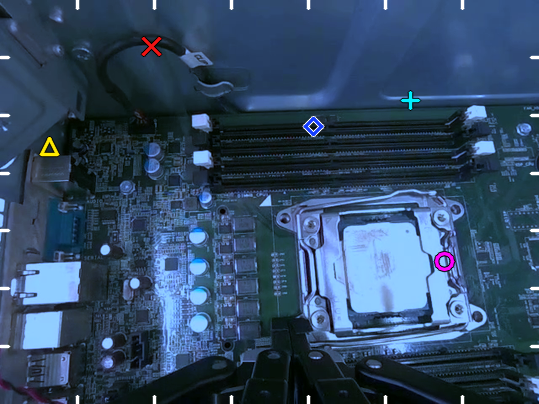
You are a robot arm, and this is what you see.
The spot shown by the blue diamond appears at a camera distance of 18.6 centimetres.
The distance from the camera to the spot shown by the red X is 13.6 centimetres.
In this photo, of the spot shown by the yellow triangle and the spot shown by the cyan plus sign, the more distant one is the spot shown by the cyan plus sign.
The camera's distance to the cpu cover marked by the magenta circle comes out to 16.9 centimetres.
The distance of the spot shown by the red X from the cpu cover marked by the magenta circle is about 17.0 centimetres.
